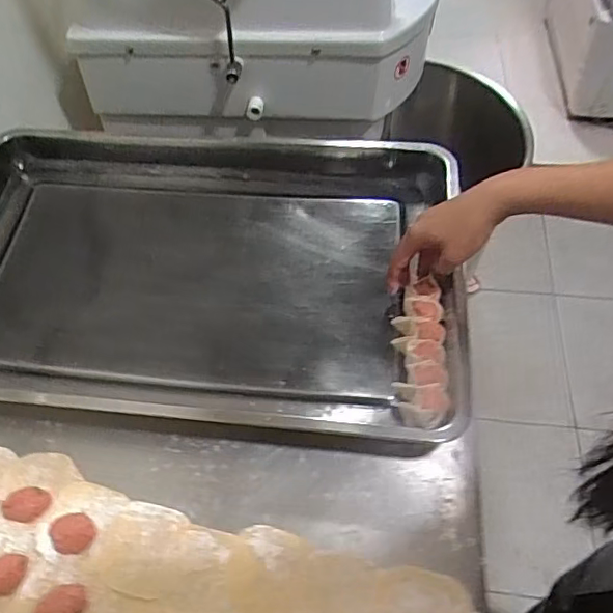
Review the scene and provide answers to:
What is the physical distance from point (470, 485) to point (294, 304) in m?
0.26

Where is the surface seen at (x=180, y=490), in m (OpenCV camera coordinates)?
(-0.116, 0.170, 0.519)

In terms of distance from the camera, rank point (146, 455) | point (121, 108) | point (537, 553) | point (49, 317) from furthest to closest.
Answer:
point (537, 553) → point (121, 108) → point (49, 317) → point (146, 455)

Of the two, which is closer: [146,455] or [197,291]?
[146,455]

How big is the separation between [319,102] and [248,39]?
0.13 meters

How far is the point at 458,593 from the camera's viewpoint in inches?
18.70

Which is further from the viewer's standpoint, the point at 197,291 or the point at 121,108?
the point at 121,108

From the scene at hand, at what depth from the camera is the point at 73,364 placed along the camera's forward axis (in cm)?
59.1

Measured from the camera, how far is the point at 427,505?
0.52 meters

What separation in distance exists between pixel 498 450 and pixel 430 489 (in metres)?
0.89

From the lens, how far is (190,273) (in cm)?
67.3

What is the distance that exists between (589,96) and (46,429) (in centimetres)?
161.3

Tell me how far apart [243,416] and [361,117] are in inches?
21.93

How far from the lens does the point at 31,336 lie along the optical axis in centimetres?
60.8

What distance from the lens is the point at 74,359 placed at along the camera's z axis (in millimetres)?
595

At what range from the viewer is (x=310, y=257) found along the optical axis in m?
0.69

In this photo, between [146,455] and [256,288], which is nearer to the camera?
[146,455]

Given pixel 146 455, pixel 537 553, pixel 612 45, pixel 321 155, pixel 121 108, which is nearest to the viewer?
pixel 146 455

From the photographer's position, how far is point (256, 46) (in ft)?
2.66

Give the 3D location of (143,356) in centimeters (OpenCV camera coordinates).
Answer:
(-17.2, 5.3, 59.6)

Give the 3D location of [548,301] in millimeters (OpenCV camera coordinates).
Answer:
(622, -7, 1621)

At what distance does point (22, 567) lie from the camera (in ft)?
1.50

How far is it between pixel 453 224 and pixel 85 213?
452 mm
